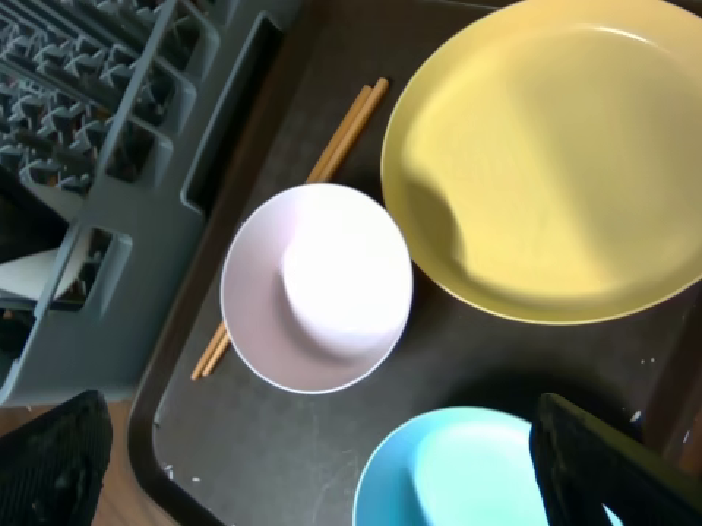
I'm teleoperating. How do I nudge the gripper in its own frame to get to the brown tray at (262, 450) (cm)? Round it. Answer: Left: 4 cm, then down: 17 cm, then forward: 16 cm.
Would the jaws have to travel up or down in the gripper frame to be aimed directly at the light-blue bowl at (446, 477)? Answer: Down.
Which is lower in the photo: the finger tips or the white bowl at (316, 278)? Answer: The finger tips.
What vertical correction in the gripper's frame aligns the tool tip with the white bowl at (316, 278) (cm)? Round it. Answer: Down: 7 cm.
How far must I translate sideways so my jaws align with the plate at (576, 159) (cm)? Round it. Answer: Right: 14 cm.
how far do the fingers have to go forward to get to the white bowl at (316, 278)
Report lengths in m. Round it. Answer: 0.21 m.
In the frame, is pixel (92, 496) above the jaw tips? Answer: No.
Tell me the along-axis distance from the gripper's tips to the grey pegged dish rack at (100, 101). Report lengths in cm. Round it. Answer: 36 cm.
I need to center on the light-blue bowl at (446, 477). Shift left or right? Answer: Right.
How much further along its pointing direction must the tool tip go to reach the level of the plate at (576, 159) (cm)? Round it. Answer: 19 cm.
